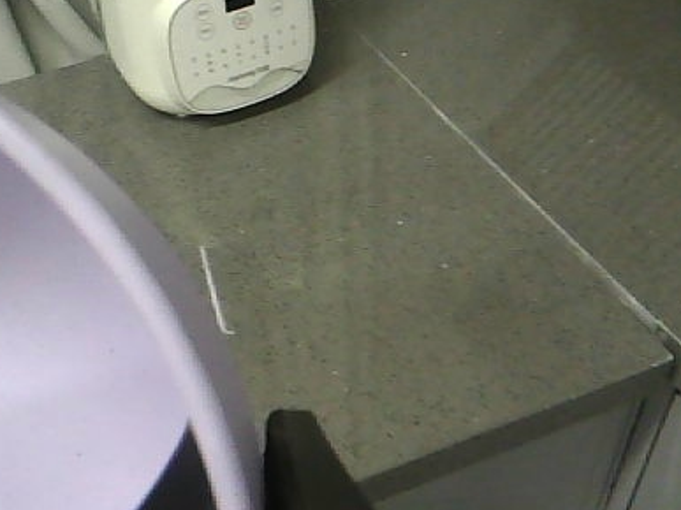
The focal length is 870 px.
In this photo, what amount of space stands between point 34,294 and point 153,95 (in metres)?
0.765

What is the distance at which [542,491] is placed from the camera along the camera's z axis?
0.751 meters

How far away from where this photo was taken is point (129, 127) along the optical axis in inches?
35.70

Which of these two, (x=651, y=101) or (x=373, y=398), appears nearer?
(x=373, y=398)

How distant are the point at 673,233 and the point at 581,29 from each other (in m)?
0.334

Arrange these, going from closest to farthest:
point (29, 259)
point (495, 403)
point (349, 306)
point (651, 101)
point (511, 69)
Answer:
point (29, 259), point (495, 403), point (349, 306), point (651, 101), point (511, 69)

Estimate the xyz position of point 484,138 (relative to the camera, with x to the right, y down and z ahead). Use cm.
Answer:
(13.7, -11.2, 85.9)

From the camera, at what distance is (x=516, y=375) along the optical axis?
650 millimetres

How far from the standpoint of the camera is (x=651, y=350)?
663 millimetres

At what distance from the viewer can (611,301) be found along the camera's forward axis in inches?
27.42

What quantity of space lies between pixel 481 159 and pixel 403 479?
1.117 ft

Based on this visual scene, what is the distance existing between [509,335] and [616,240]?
5.48 inches

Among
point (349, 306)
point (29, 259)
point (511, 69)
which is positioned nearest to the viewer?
point (29, 259)

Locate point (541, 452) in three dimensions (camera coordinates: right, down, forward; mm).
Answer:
(154, 154, 700)

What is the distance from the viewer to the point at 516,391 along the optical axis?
641 millimetres

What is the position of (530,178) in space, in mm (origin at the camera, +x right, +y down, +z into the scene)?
(169, -69, 810)

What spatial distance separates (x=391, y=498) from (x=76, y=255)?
0.528 metres

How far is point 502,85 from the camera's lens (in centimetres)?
92.2

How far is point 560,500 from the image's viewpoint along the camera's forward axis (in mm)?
777

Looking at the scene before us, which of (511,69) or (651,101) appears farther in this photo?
(511,69)

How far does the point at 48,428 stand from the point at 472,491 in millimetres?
585

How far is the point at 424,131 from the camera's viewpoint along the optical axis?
0.871 m
